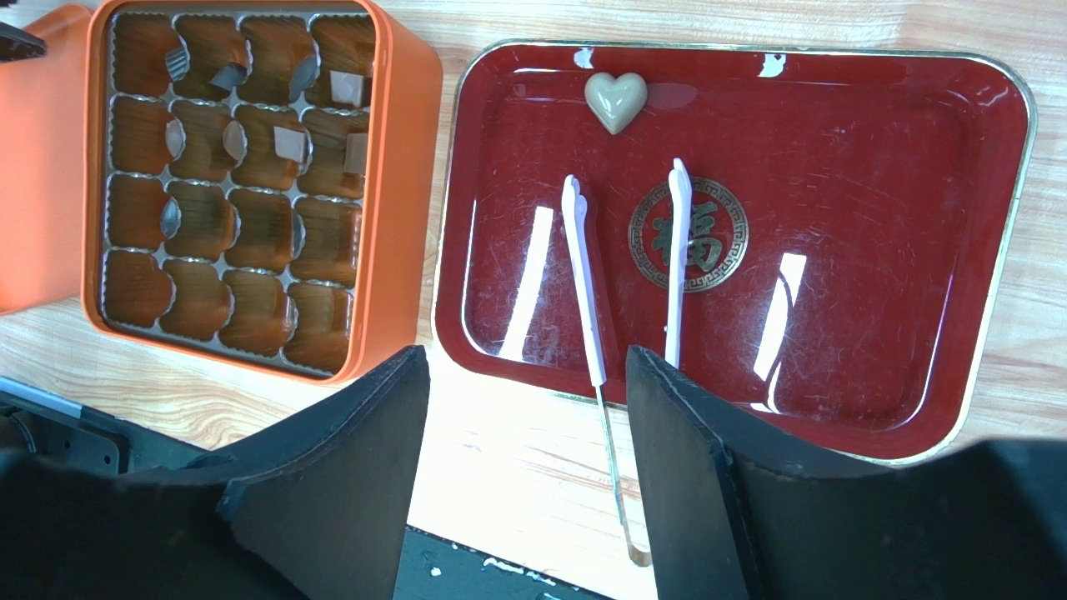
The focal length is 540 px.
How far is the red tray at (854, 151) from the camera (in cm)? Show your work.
Physical size ≈ 25.4 cm
Edges: (452, 157), (998, 272)
Apparent size = √((998 − 452)² + (272 − 157)²) = 558 px
Depth = focal length × physical size ÷ apparent size = 540 × 25.4 ÷ 558 = 24.6 cm
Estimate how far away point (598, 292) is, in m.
0.273
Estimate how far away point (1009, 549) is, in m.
0.033
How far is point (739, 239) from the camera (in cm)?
25.2
